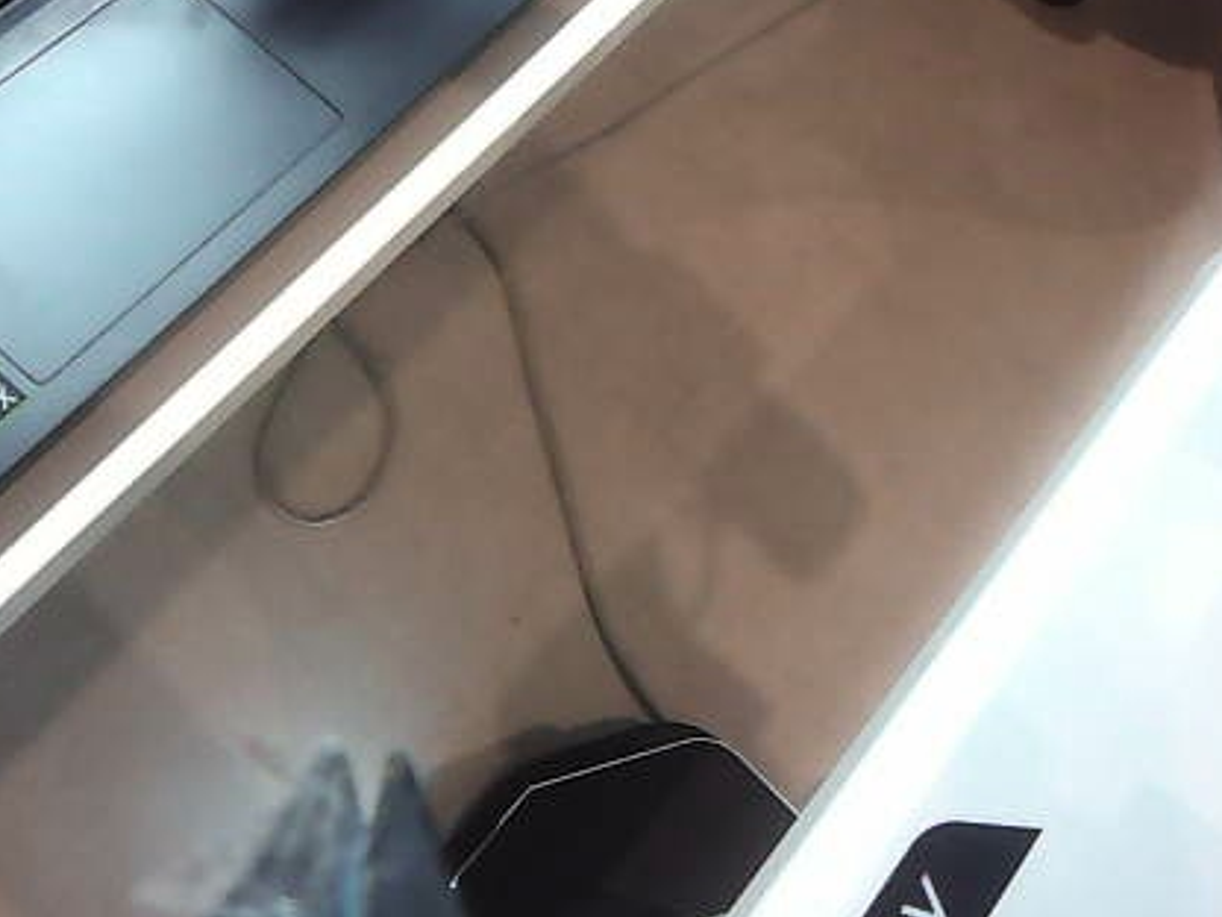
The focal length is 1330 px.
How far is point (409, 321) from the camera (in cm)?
120.6
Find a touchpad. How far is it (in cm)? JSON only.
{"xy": [66, 192], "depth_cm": 37.7}
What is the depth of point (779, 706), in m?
1.14
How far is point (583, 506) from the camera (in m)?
1.17
